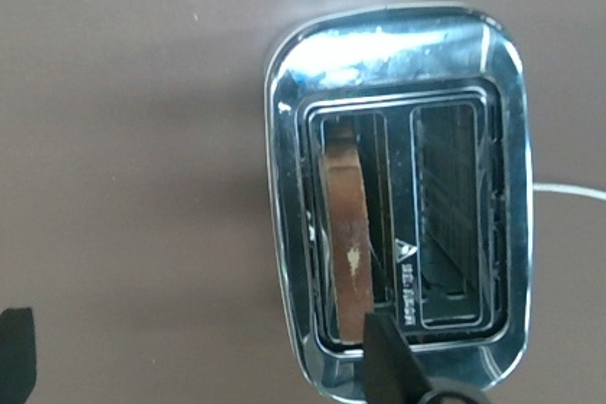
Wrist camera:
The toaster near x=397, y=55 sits 20.9 centimetres from the gripper's fingertips.
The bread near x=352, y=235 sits 17.0 centimetres from the gripper's fingertips.
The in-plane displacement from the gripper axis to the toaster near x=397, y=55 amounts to 10.1 centimetres to the right and 7.9 centimetres up.
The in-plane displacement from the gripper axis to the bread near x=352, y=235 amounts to 7.5 centimetres to the right and 2.3 centimetres down.
